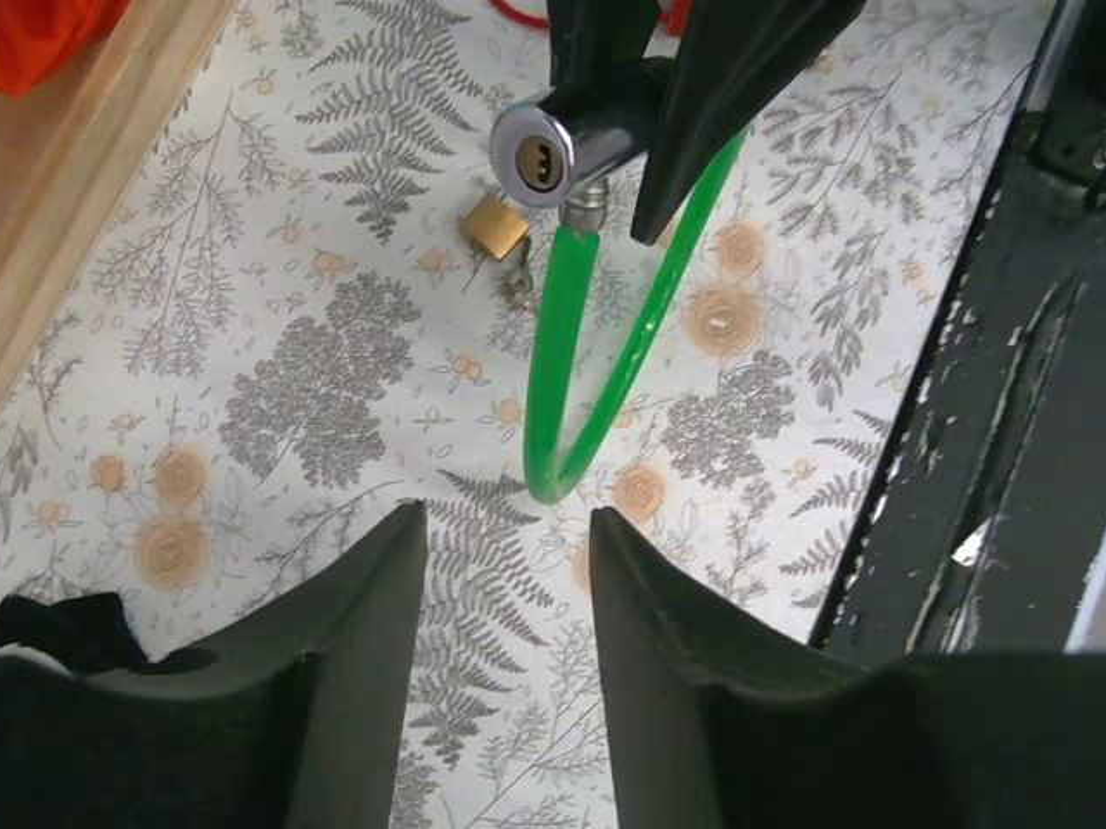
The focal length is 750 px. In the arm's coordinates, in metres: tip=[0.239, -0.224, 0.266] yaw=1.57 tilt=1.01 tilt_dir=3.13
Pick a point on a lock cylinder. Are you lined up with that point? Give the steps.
Lock cylinder: pixel (567, 145)
Spot straight below the gripper: (511, 519)
Offset right in the image ≈ 0.012 m
Offset up in the image ≈ 0.072 m
Image right, in the arm's axes = (cos(yaw), sin(yaw)) = (cos(1.57), sin(1.57)) = (0.001, 1.000)
Image up, in the arm's axes = (-sin(yaw), cos(yaw)) = (-1.000, 0.001)
Move = offset right × image right + offset up × image up = 0.012 × (0.001, 1.000) + 0.072 × (-1.000, 0.001) = (-0.072, 0.012) m
Target = tip + move = (0.239, -0.224) + (-0.072, 0.012) = (0.167, -0.212) m
Length of the move = √((-0.072)² + 0.012²) = 0.073 m
Lined up (within 0.02 m)? 0.073 ≥ 0.02, so no
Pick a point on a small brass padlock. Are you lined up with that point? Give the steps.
Small brass padlock: pixel (491, 227)
Spot straight below the gripper: (511, 519)
Offset right in the image ≈ -0.011 m
Offset up in the image ≈ 0.156 m
Image right, in the arm's axes = (cos(yaw), sin(yaw)) = (cos(1.57), sin(1.57)) = (0.001, 1.000)
Image up, in the arm's axes = (-sin(yaw), cos(yaw)) = (-1.000, 0.001)
Move = offset right × image right + offset up × image up = -0.011 × (0.001, 1.000) + 0.156 × (-1.000, 0.001) = (-0.156, -0.011) m
Target = tip + move = (0.239, -0.224) + (-0.156, -0.011) = (0.083, -0.235) m
Length of the move = √((-0.156)² + (-0.011)²) = 0.156 m
Lined up (within 0.02 m)? 0.156 ≥ 0.02, so no
